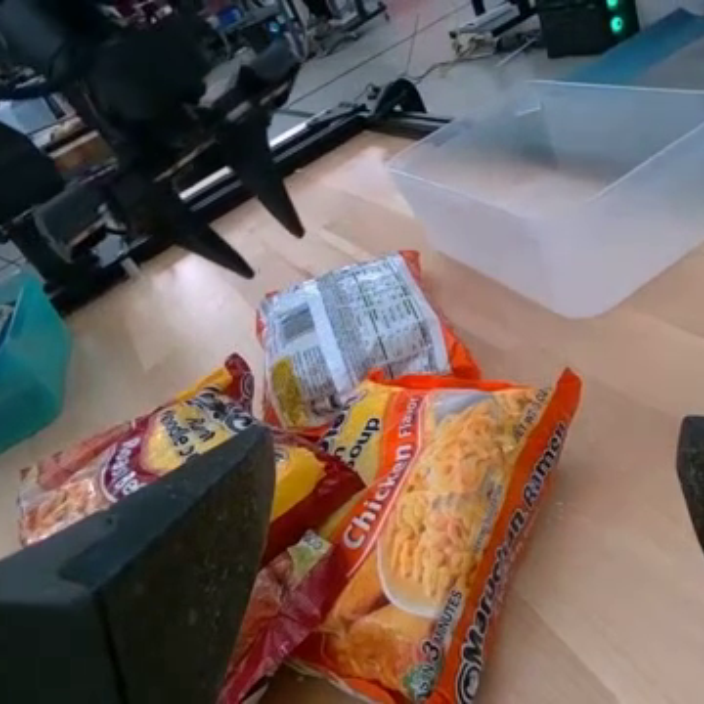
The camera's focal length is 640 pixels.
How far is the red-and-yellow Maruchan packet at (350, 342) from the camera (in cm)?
33.6
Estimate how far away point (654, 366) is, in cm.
28.6
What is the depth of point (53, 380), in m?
0.50
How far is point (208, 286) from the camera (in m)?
0.57
